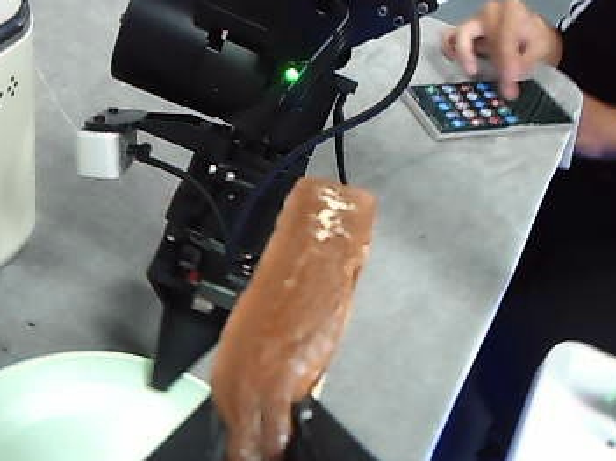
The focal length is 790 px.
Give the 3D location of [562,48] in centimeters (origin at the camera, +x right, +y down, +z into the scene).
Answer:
(31.2, -22.5, 101.4)

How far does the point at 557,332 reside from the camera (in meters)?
1.043

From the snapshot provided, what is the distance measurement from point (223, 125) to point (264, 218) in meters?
0.054

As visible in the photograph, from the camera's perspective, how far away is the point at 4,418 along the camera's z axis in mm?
423

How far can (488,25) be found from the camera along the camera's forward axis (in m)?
0.815

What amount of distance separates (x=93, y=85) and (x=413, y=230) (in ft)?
1.002

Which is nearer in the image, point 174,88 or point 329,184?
point 329,184

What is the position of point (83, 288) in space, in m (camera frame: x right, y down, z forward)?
(-0.150, 0.039, 0.524)

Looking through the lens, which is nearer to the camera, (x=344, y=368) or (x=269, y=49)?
(x=269, y=49)

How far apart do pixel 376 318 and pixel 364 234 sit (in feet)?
1.440

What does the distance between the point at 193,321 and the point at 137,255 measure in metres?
0.129

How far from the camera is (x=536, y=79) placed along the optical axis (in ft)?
2.859

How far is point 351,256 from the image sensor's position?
0.129m

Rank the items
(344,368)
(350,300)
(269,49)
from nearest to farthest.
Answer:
(350,300) < (269,49) < (344,368)

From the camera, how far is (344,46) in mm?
394

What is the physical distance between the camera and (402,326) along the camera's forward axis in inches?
22.19

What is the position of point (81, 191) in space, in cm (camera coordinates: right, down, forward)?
(-17.1, -2.9, 59.2)

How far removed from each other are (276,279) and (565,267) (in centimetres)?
98.0

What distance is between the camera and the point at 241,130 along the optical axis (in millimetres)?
404

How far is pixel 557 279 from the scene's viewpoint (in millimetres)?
1052

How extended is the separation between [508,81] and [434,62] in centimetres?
7.8

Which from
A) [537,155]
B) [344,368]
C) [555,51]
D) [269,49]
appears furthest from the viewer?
[555,51]

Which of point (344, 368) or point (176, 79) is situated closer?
point (176, 79)
